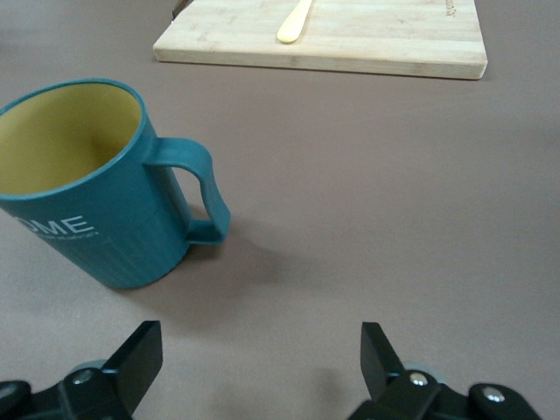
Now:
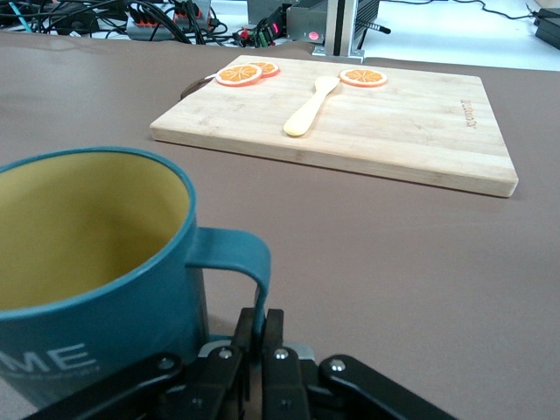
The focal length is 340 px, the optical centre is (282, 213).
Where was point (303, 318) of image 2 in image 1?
[311, 188]
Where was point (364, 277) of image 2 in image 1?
[356, 155]
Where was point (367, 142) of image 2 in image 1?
[354, 41]
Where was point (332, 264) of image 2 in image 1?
[331, 148]
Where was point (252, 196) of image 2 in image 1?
[257, 102]
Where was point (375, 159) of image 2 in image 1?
[362, 57]
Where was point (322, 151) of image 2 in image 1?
[314, 54]
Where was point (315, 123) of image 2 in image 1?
[305, 28]
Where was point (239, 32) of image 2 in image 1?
out of view
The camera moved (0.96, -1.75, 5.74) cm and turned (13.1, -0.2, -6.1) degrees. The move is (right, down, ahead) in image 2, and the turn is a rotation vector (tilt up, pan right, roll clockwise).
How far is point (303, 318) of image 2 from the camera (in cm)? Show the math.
Match in image 1: (311, 188)
Lens distortion: small
Without the rotation = (311, 188) rotated by (-13.1, 0.2, 6.1) degrees = (311, 269)
Shift in y = 269 − 318 = -49 px
Pixels from centre = 269 − 213 = 56 px
Depth = (focal length × move down − pixels from centre × move ahead) / shift = (340 × (-1.75) − 56 × 5.74) / (-49) = (-595 − 321.44) / (-49) = -916.44 / (-49) = 18.7 cm
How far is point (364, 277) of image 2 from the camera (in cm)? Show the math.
Match in image 1: (356, 155)
Lens distortion: small
Without the rotation = (356, 155) rotated by (-13.1, 0.2, 6.1) degrees = (358, 241)
Shift in y = 241 − 277 = -36 px
Pixels from centre = 241 − 213 = 28 px
Depth = (focal length × move down − pixels from centre × move ahead) / shift = (340 × (-1.75) − 28 × 5.74) / (-36) = (-595 − 160.72) / (-36) = -755.72 / (-36) = 21.0 cm
